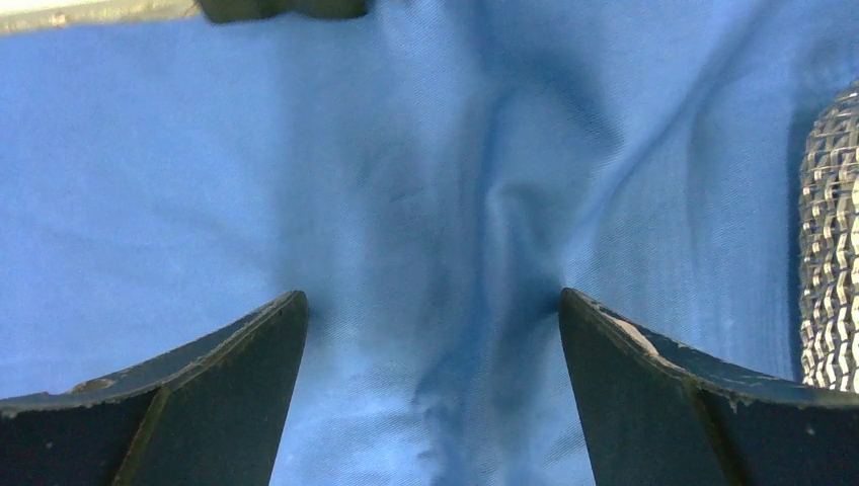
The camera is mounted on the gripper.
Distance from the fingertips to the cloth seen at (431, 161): 4.6 cm.
